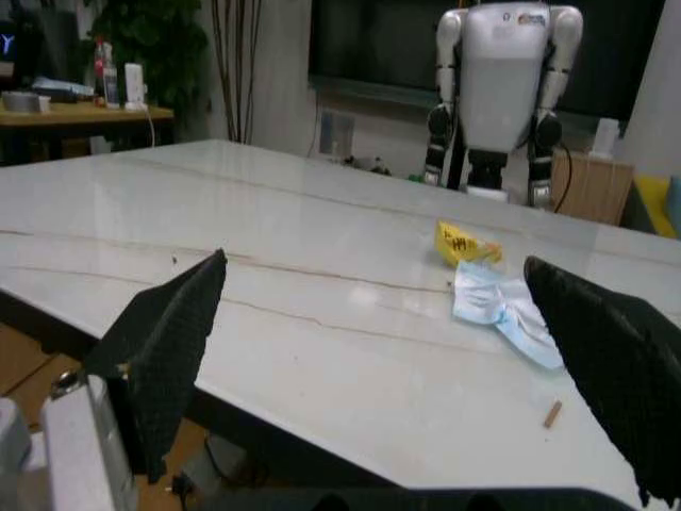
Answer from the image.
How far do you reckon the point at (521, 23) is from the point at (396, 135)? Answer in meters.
1.571 m
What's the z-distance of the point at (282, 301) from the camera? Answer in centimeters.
34.9 cm
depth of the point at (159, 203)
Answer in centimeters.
54.3 cm
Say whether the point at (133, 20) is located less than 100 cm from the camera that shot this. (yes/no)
no
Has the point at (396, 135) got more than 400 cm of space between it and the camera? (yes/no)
no
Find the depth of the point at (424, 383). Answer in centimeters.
27.6 cm
